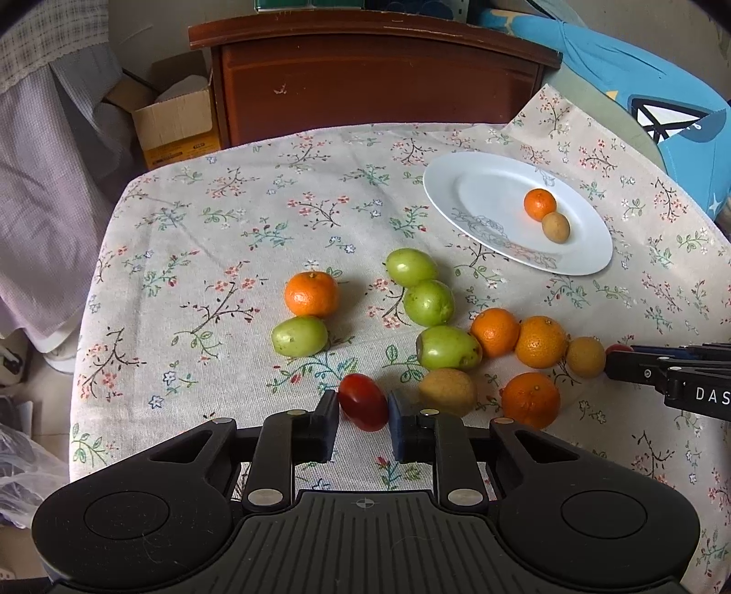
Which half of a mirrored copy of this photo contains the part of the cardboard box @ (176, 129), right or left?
Right.
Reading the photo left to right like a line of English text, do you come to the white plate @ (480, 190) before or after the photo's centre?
After.
